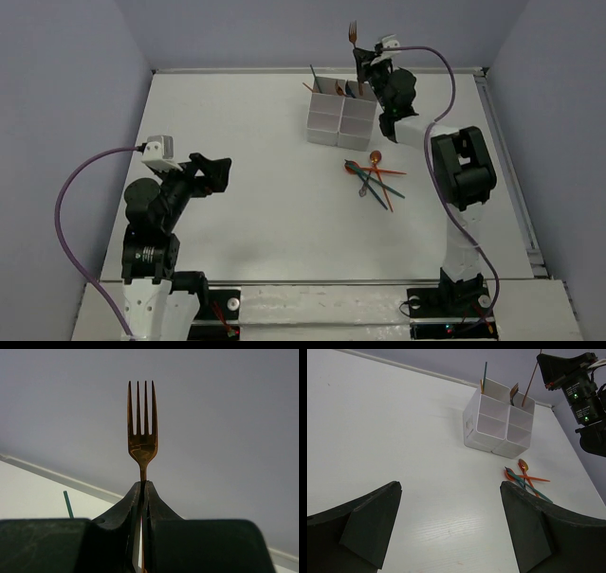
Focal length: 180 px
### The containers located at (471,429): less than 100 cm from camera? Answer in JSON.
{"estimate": true}

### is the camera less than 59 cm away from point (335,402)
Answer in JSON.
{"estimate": true}

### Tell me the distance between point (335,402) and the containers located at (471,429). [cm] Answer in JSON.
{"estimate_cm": 33.6}

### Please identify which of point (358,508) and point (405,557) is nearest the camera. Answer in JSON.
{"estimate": "point (358,508)"}

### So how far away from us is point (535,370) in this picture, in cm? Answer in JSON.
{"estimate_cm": 73.5}

